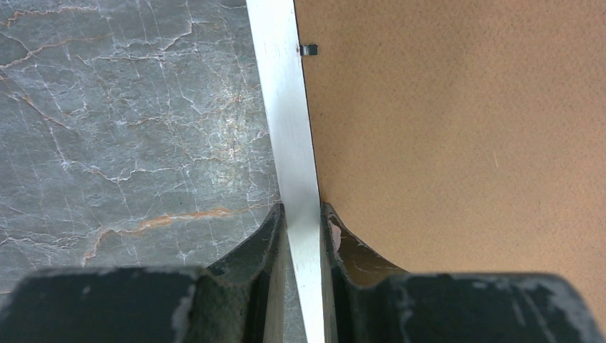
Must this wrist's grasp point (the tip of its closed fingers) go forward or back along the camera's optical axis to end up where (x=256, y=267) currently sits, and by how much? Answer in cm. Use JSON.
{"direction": "back", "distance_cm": 7.3}

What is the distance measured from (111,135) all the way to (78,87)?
0.086ft

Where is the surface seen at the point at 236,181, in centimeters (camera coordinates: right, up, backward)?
(-3.8, -0.5, -16.7)

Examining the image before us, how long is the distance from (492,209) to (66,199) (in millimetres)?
231

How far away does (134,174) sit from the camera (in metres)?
0.164

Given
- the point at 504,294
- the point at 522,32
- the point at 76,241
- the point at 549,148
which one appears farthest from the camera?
the point at 76,241

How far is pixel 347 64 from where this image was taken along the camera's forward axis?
13.9 cm

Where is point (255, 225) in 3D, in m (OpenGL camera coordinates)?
(-0.030, -0.030, -0.176)

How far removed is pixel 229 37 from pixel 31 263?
0.577 ft

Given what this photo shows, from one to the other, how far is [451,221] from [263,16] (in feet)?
0.456

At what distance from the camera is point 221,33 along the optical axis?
0.464 ft

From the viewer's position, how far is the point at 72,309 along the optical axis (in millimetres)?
32

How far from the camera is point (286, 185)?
0.530 ft

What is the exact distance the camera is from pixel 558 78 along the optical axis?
0.140 m

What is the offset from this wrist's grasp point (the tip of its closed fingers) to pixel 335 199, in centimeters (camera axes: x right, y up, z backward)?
(1.6, 0.5, -1.4)

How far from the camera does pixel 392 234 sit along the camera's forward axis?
0.552 feet

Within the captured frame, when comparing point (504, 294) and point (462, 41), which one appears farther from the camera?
point (462, 41)

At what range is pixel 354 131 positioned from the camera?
0.490ft

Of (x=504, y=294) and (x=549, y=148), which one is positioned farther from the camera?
(x=549, y=148)

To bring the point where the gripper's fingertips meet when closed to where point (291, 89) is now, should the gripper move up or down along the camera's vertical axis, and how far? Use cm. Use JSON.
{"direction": "up", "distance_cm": 5.7}

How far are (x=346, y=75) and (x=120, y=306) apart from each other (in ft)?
0.421

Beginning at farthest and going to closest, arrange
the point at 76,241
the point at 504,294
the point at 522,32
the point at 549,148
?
the point at 76,241 → the point at 549,148 → the point at 522,32 → the point at 504,294

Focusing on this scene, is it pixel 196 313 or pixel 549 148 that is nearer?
pixel 196 313

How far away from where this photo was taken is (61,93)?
14.8 centimetres

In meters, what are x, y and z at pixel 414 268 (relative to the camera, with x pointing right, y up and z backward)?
(0.062, -0.055, -0.177)

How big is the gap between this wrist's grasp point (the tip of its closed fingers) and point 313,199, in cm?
1.5

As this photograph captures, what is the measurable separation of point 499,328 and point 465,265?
16.7 cm
